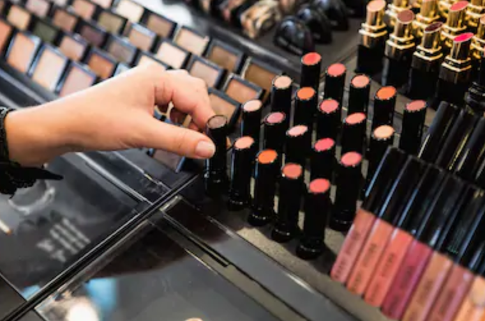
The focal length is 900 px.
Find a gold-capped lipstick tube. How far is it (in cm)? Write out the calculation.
Location: (399, 51)
Opposite edges: (392, 85), (407, 10)
Apparent size = √((407 − 392)² + (85 − 10)²) = 76 px
Real size ≈ 6.7 cm
Depth = focal length × real size ÷ apparent size = 900 × 6.7 ÷ 76 = 79.3 cm
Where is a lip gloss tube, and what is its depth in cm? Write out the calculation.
Location: (402, 236)
Opposite edges: (370, 304), (435, 166)
Apparent size = √((435 − 370)² + (304 − 166)²) = 153 px
Real size ≈ 10.8 cm
Depth = focal length × real size ÷ apparent size = 900 × 10.8 ÷ 153 = 63.5 cm
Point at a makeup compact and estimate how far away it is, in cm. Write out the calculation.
Location: (48, 67)
Opposite edges: (43, 87), (53, 47)
Apparent size = √((53 − 43)² + (87 − 47)²) = 41 px
Real size ≈ 4.2 cm
Depth = focal length × real size ÷ apparent size = 900 × 4.2 ÷ 41 = 92.2 cm
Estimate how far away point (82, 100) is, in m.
0.757
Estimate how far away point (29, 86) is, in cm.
93.9
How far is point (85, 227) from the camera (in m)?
0.836
